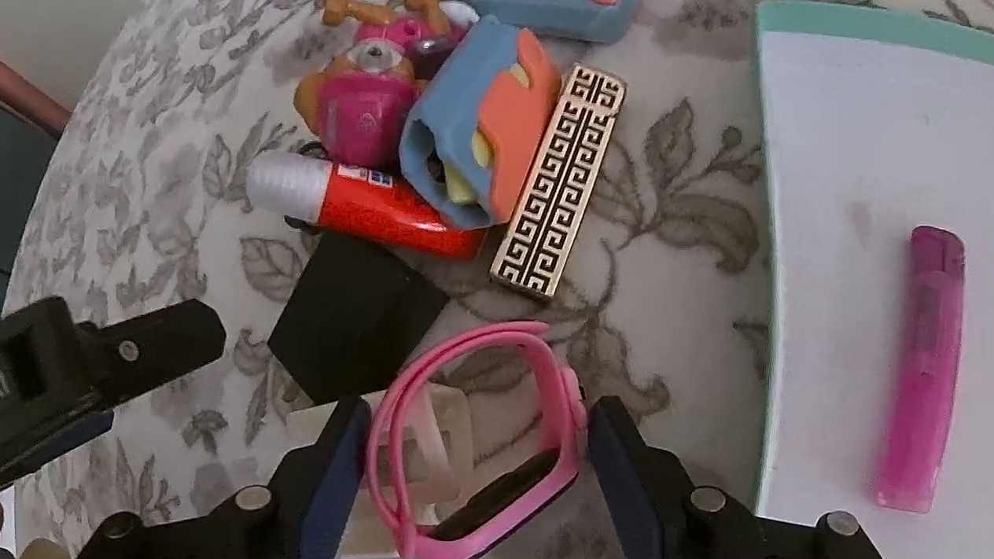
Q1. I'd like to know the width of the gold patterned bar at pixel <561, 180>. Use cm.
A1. 2.0 cm

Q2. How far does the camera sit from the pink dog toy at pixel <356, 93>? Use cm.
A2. 13.0 cm

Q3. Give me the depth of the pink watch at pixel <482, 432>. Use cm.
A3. 14.4 cm

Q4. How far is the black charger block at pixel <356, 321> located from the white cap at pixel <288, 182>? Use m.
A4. 0.046 m

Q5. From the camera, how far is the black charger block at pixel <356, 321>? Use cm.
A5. 14.1 cm

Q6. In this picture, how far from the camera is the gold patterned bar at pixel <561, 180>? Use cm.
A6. 14.2 cm

